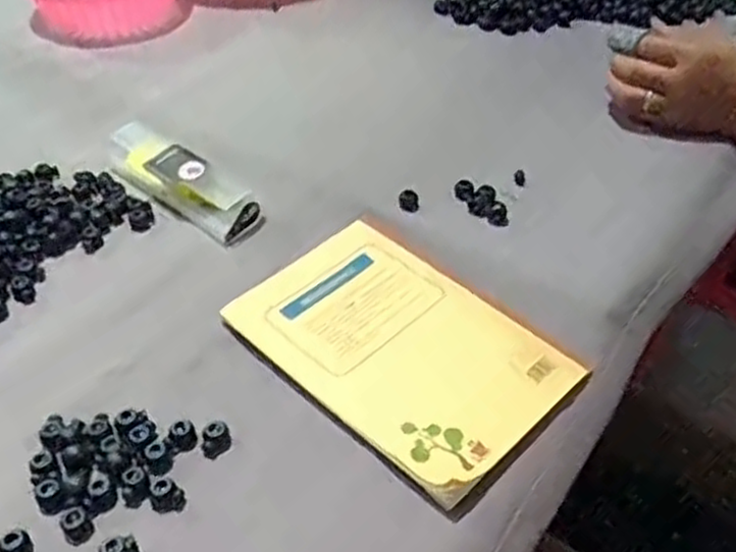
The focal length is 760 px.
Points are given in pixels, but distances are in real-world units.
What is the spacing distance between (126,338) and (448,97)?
0.462 m

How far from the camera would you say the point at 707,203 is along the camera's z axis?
0.733 metres

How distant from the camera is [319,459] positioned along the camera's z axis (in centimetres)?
44.5

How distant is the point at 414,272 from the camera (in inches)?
21.36

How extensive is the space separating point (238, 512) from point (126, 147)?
14.17 inches

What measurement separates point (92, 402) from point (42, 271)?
0.472 ft

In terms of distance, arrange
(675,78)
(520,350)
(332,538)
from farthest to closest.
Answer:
1. (675,78)
2. (520,350)
3. (332,538)

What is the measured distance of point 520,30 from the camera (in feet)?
2.767

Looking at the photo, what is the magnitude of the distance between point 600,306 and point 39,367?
1.216 feet

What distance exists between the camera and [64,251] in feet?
1.920

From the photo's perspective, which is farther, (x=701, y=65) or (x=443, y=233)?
(x=701, y=65)

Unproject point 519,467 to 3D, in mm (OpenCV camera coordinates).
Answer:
(88, 112, 440)

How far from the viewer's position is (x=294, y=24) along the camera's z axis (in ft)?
2.833

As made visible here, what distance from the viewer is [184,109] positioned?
737 millimetres

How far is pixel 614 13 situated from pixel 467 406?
2.039 feet

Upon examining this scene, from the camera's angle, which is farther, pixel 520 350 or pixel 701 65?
pixel 701 65

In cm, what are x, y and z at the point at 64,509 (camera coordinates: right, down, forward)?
(-16.6, 12.8, 41.4)

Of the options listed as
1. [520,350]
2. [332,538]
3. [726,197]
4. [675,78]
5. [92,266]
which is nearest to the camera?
[332,538]

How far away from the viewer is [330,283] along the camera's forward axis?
539 millimetres

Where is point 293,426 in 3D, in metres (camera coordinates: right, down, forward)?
(-0.045, 0.091, 0.461)

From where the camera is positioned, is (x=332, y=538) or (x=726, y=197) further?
(x=726, y=197)

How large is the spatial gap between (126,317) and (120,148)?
0.202 metres

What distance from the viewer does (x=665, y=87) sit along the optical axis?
666 millimetres
